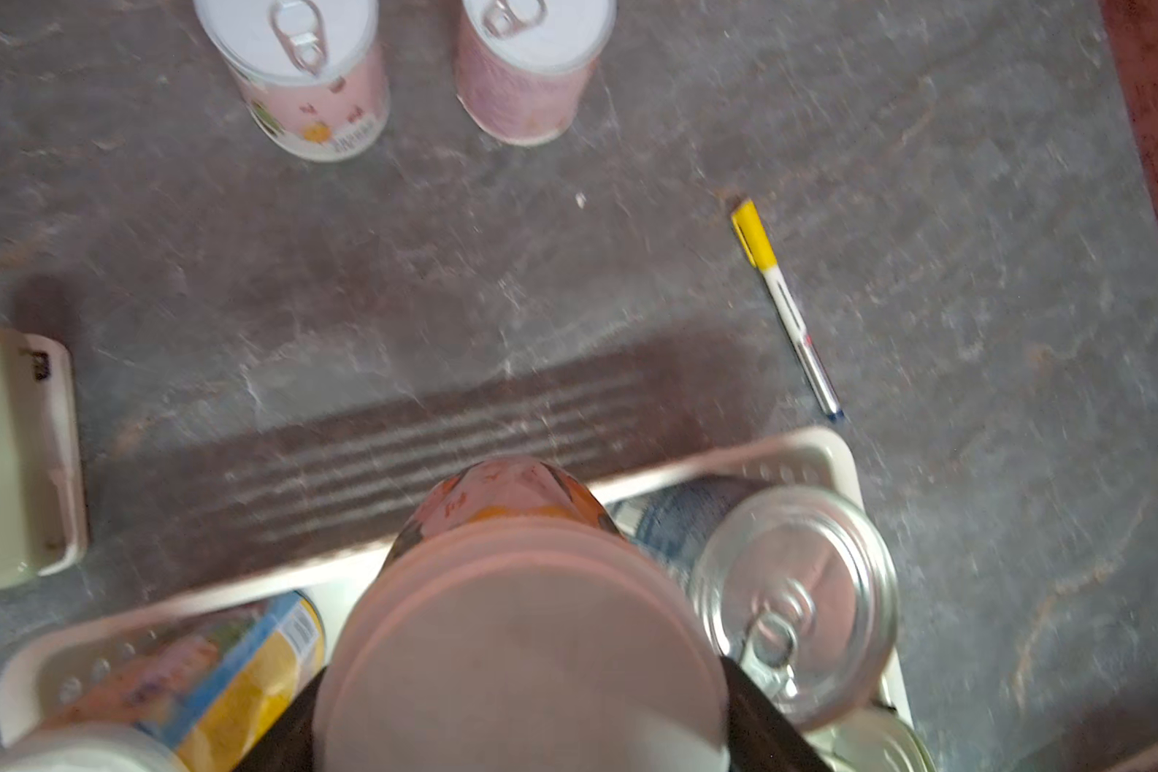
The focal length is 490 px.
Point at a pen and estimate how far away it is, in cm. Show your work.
Location: (743, 218)
Endpoints: (739, 205), (832, 421)
Span in the image = √((832 - 739)² + (421 - 205)²) = 235 px
Real span ≈ 14.2 cm
Depth = focal length · real span / span in the image = 490 · 14.2 / 235 = 29.6 cm
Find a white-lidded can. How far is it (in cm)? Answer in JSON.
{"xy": [539, 17], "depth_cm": 23.7}
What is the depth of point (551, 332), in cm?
29.0
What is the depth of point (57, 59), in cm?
25.3
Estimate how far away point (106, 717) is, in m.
0.128
